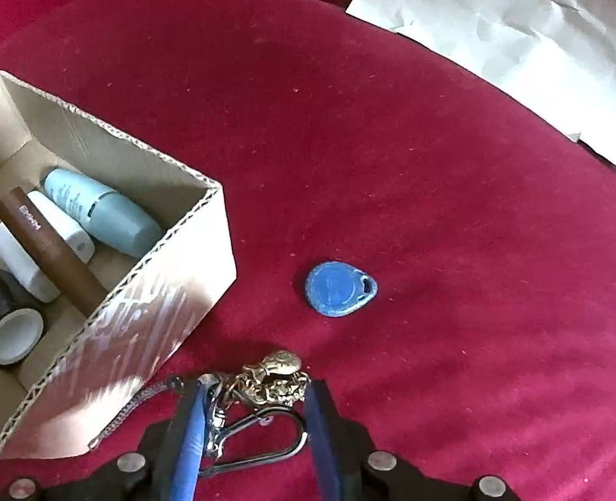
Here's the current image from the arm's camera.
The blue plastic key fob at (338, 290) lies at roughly 17.1 centimetres from the camera.
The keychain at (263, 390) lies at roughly 13.8 centimetres from the camera.
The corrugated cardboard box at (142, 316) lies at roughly 11.3 centimetres from the camera.
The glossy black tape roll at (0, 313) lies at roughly 11.9 centimetres from the camera.
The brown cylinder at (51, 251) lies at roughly 13.1 centimetres from the camera.
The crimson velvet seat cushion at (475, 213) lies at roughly 20.2 centimetres from the camera.
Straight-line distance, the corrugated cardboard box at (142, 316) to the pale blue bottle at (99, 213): 7.4 centimetres.
